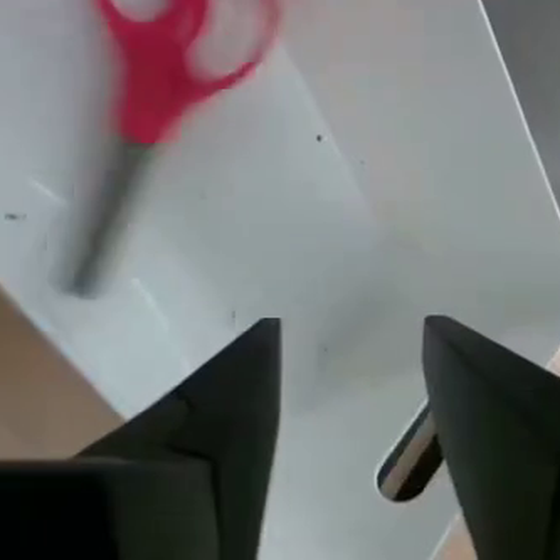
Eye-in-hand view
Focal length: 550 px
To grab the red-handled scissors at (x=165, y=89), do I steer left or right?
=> left
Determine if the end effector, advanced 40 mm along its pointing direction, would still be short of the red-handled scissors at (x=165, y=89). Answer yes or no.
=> yes
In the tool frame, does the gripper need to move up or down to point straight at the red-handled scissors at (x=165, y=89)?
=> up
